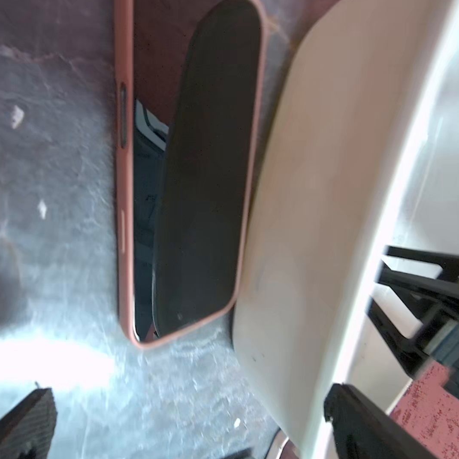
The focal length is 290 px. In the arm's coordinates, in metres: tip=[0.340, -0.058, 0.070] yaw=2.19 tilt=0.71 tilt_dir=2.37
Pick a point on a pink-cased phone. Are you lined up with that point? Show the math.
Pink-cased phone: at (120, 0)
Going straight down, the gripper lands at: (127, 329)
Gap right in the picture ≈ 0.012 m (measured in the arm's xy plane; from this camera angle, the point appears left of the landing spot)
Gap up in the picture ≈ 0.118 m
Picture right, in the arm's axes = (cos(yaw), sin(yaw)) = (cos(2.19), sin(2.19)) = (-0.580, 0.814)
Picture up, in the arm's axes = (-sin(yaw), cos(yaw)) = (-0.814, -0.580)
Move = gap right × picture right + gap up × picture up = 0.012 × (-0.580, 0.814) + 0.118 × (-0.814, -0.580) = (-0.103, -0.059) m
Target = tip + move = (0.340, -0.058) + (-0.103, -0.059) = (0.237, -0.117) m
Distance to move = √((-0.103)² + (-0.059)²) = 0.119 m
Lined up (within 0.02 m)? 0.119 ≥ 0.02, so no
